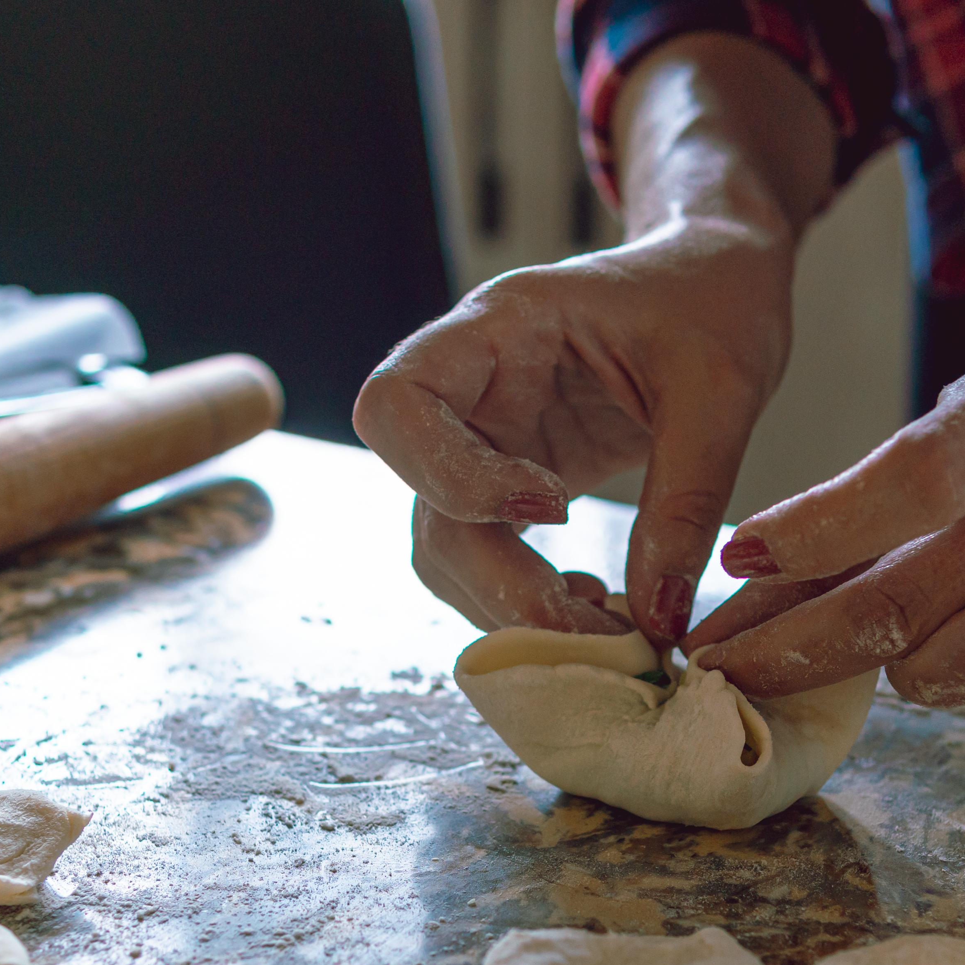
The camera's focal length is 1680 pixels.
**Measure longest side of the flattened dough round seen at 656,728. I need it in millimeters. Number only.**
95

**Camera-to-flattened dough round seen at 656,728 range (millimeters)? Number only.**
396

